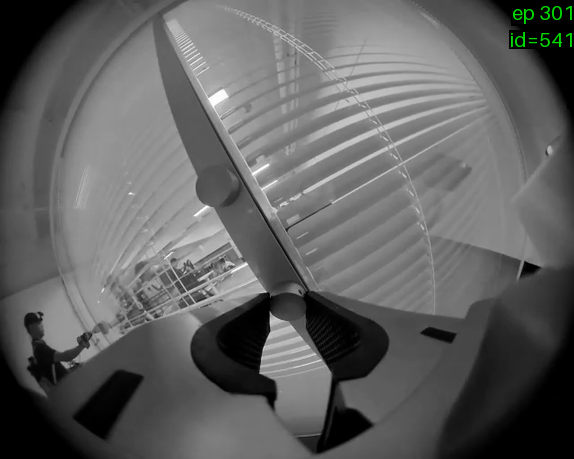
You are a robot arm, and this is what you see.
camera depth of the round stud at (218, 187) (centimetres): 9.0
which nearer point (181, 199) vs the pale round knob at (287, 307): pale round knob at (287, 307)
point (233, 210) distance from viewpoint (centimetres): 9.9
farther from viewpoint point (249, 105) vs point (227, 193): point (249, 105)
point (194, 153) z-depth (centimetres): 9.6
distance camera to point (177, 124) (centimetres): 9.2
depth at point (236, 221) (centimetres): 10.0
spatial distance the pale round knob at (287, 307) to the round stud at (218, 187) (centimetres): 10.1
